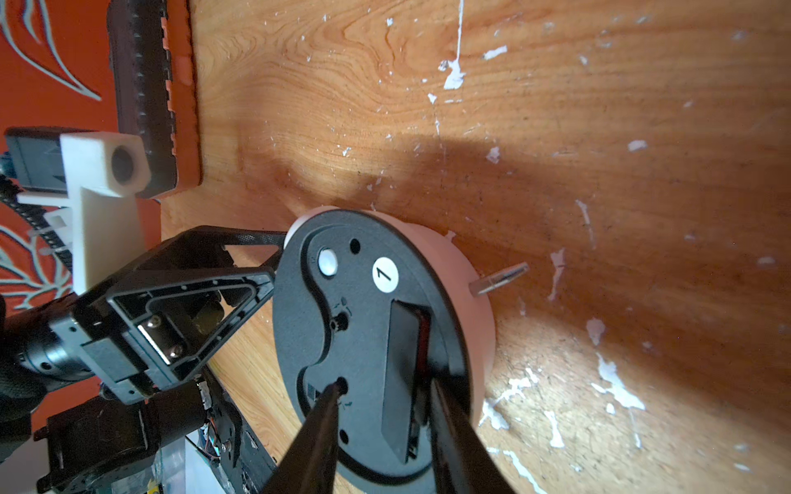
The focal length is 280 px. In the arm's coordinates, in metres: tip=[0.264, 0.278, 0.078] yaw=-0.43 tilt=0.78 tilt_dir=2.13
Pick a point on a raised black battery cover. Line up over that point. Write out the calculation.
Raised black battery cover: at (403, 369)
Where the gripper would land: (405, 386)
Offset right in the image ≈ -0.002 m
Offset up in the image ≈ 0.006 m
Image right, in the arm's axes = (cos(yaw), sin(yaw)) = (cos(-0.43), sin(-0.43)) = (0.909, -0.417)
Image up, in the arm's axes = (-sin(yaw), cos(yaw)) = (0.417, 0.909)
Move = offset right × image right + offset up × image up = -0.002 × (0.909, -0.417) + 0.006 × (0.417, 0.909) = (0.001, 0.006) m
New position = tip + move = (0.264, 0.278) + (0.001, 0.006) = (0.265, 0.284) m
Distance to move = √(0.001² + 0.006²) = 0.006 m
Lined up before the move (within 0.02 m)? 0.006 < 0.02, so yes
